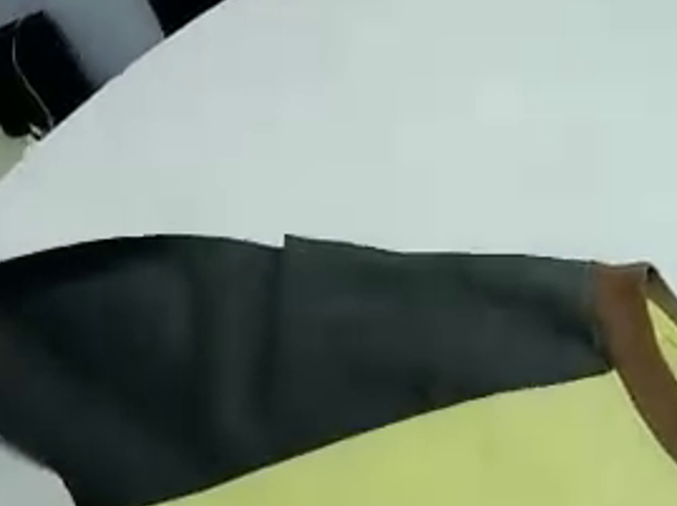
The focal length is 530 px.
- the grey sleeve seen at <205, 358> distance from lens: 19.0 centimeters.
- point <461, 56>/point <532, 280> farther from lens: Point <461, 56>.
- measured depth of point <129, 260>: 22.5 centimeters.
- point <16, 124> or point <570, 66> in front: Point <570, 66>.
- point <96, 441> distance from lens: 17.2 centimeters.
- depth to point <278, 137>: 29.3 centimeters.
